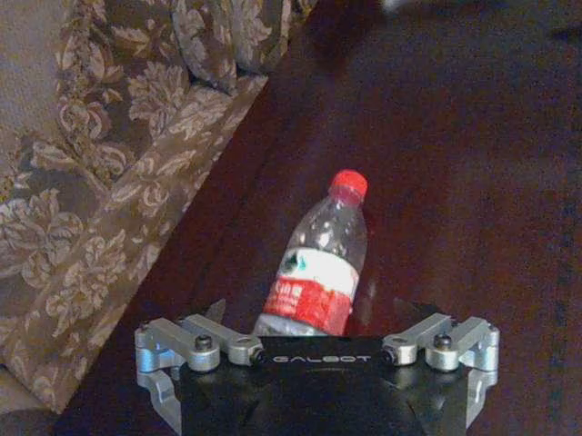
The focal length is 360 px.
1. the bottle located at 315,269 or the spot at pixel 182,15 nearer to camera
bottle located at 315,269
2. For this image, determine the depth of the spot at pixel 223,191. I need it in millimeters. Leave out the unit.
442
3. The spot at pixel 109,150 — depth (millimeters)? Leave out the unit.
1205
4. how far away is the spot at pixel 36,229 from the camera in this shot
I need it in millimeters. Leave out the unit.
1068
